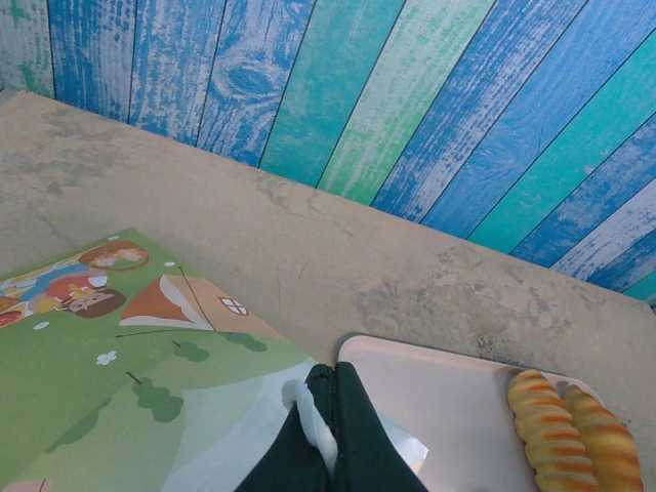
Operator: Need to know if point <323, 159> is further from the camera than the ridged roll at <574, 431>.
[1] No [2] Yes
Robot: 2
Operator: Compute the depth of point <22, 19> in camera coordinates.
[1] 87.3 cm [2] 25.4 cm [3] 13.7 cm [4] 47.1 cm
Robot: 4
Operator: What is the depth value of point <509, 470>?
[1] 153.2 cm [2] 292.1 cm [3] 80.3 cm [4] 42.1 cm
Robot: 4
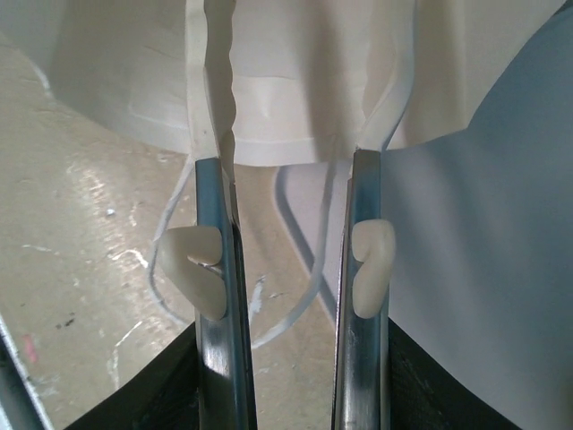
Operator: Compute the depth of point <15, 374> in camera coordinates.
[1] 22.3 cm [2] 37.2 cm
Robot: 1
Operator: What is the depth value of point <269, 315>?
[1] 7.1 cm [2] 22.7 cm [3] 12.7 cm
Robot: 2
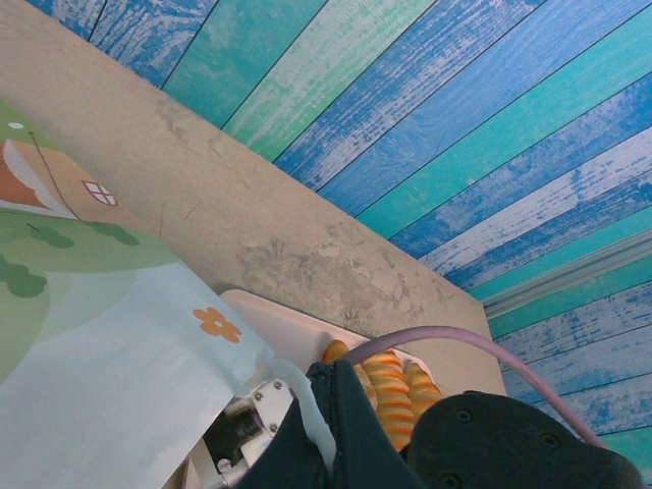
Operator: Compute the depth of the pink tray at <285, 326> in camera coordinates.
[1] 47.2 cm [2] 101.8 cm [3] 219.6 cm [4] 21.9 cm
Robot: 1
Operator: What is the depth value of point <425, 417>?
[1] 14.3 cm [2] 8.0 cm
Robot: 1
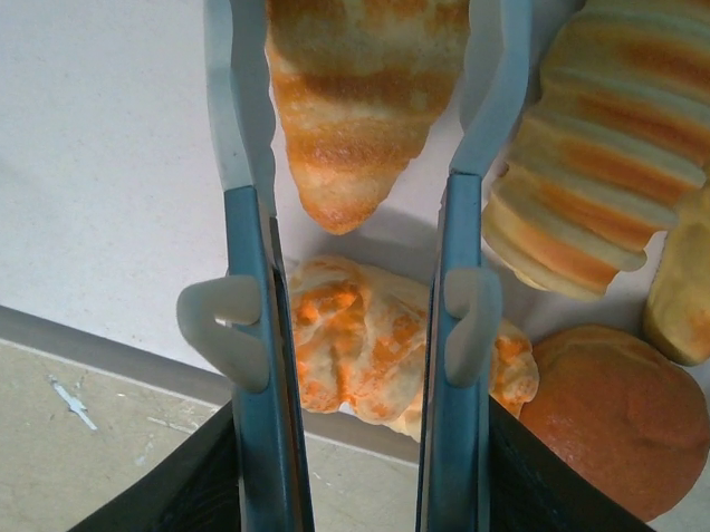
Operator: Compute the depth of point <437, 102> in camera coordinates.
[1] 43.1 cm [2] 13.1 cm [3] 23.7 cm [4] 7.2 cm
Robot: 2
Operator: What is the depth value of the croissant at <360, 98>?
[1] 6.1 cm [2] 12.8 cm
Robot: 2
